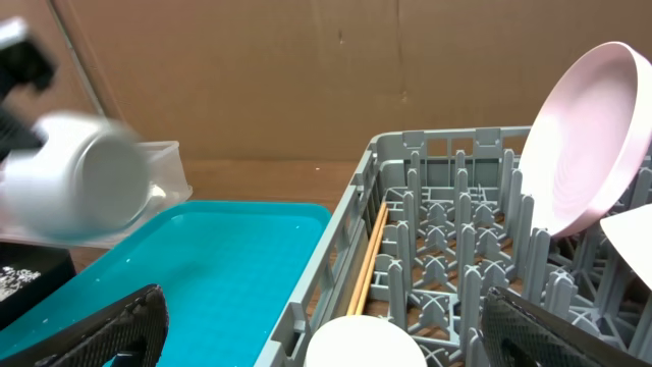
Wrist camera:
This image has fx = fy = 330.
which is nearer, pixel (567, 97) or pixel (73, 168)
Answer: Pixel (73, 168)
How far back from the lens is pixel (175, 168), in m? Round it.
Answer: 0.58 m
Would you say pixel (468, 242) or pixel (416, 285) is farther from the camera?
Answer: Pixel (416, 285)
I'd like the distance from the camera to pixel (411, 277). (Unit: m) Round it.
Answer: 0.31 m
